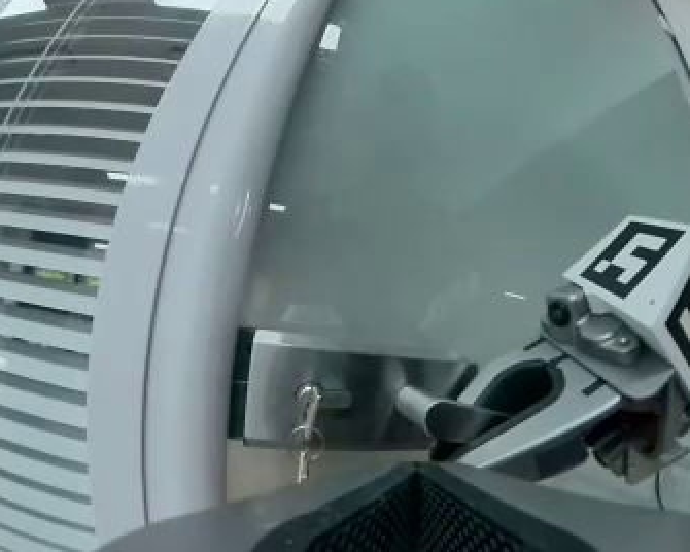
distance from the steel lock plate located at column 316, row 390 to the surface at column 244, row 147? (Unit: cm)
14.3 centimetres

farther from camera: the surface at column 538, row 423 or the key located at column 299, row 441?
the key located at column 299, row 441

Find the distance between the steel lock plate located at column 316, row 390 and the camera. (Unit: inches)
7.1 inches

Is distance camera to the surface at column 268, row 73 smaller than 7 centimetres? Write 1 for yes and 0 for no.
0

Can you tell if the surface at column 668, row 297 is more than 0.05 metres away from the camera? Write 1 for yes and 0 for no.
1

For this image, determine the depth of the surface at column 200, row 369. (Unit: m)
0.142 metres

